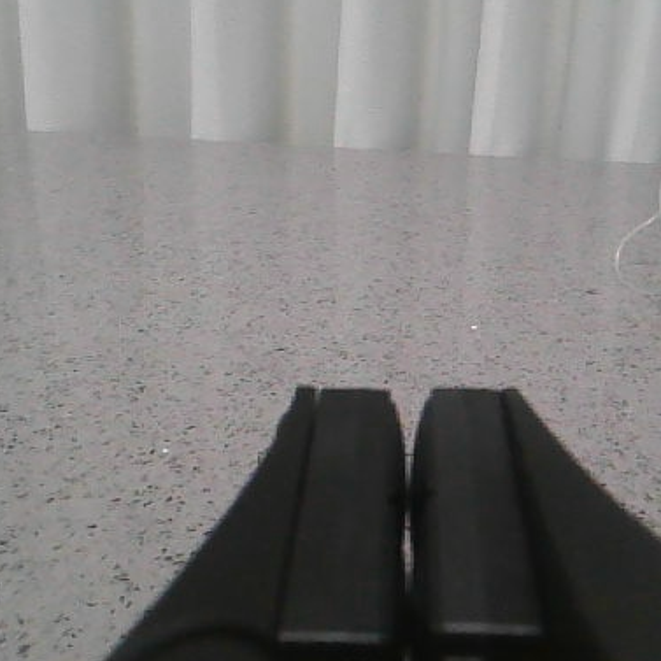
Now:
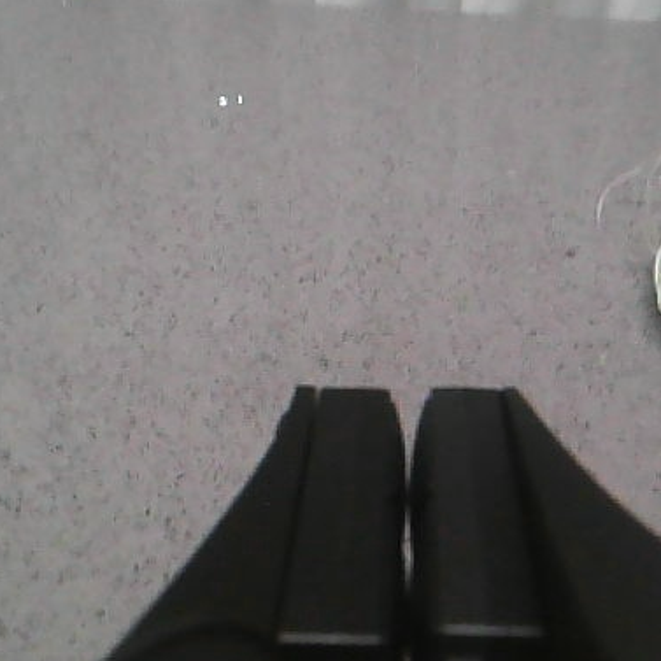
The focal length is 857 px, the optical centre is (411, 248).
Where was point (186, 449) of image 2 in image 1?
[195, 411]
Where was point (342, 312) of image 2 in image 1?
[361, 323]
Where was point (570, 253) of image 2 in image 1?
[591, 292]
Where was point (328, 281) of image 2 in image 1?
[347, 303]
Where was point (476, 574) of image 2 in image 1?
on the gripper
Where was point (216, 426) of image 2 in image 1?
[228, 395]
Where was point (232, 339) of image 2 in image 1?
[247, 338]
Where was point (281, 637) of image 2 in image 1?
on the gripper
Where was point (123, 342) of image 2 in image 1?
[134, 338]
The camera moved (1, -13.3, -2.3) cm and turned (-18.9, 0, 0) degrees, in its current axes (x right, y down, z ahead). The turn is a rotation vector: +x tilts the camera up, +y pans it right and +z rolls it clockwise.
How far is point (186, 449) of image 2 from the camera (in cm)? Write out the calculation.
Same point in image 1: (195, 411)
Lens distortion: small
Without the rotation = (195, 411) rotated by (18.9, 0, 0) degrees = (197, 126)
Disparity in y = 126 - 449 = -323 px
Pixels from centre = 126 - 248 = -122 px
Depth = (focal length · move down - pixels from centre · move ahead) / disparity = (857 · (-13.3) - (-122) · (-2.3)) / (-323) = (-11398.1 - 280.6) / (-323) = -11678.7 / (-323) = 36.2 cm
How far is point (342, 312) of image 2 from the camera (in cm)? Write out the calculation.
Same point in image 1: (361, 323)
Lens distortion: small
Without the rotation = (361, 323) rotated by (18.9, 0, 0) degrees = (360, 36)
Disparity in y = 36 - 312 = -276 px
Pixels from centre = 36 - 248 = -212 px
Depth = (focal length · move down - pixels from centre · move ahead) / disparity = (857 · (-13.3) - (-212) · (-2.3)) / (-276) = (-11398.1 - 487.6) / (-276) = -11885.7 / (-276) = 43.1 cm
